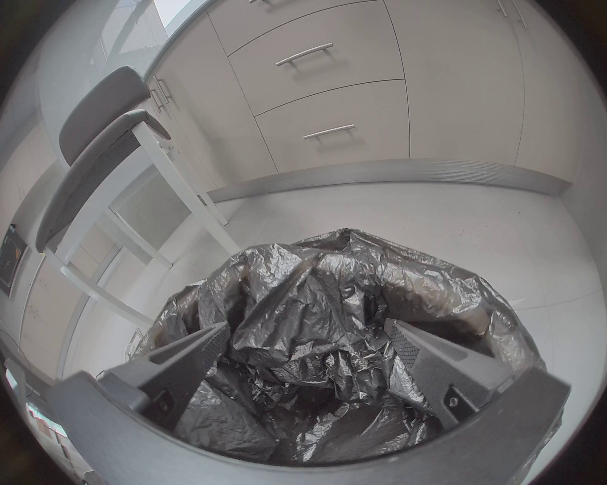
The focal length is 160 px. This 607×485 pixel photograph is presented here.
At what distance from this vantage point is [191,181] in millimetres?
529

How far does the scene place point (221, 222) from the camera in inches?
27.06

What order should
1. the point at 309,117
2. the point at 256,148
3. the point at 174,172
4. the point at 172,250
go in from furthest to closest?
the point at 172,250 > the point at 256,148 > the point at 309,117 > the point at 174,172

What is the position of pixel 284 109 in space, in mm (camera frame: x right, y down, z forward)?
(-58, -399, 406)

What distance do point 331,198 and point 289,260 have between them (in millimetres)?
525

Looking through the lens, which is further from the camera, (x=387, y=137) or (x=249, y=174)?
(x=249, y=174)

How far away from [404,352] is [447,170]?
0.625 meters

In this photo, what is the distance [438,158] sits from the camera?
0.363 metres

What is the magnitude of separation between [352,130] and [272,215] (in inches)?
15.72

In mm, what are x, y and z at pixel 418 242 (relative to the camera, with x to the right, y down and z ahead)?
(275, 0, 342)

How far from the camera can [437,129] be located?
0.307 m

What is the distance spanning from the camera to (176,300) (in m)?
0.094

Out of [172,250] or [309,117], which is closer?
[309,117]

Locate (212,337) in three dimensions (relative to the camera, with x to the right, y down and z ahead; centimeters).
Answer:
(-4.7, 4.9, 7.1)

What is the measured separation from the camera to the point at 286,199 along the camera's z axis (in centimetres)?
67.1

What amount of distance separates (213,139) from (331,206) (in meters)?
0.545

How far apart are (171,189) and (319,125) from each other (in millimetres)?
1005

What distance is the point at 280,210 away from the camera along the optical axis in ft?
2.055

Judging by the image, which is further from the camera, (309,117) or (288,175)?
(288,175)

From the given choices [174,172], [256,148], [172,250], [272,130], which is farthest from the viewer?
[172,250]

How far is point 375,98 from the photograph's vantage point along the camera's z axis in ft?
1.026

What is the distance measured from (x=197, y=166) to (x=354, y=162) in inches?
28.67

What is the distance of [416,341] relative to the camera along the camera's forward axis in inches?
2.35
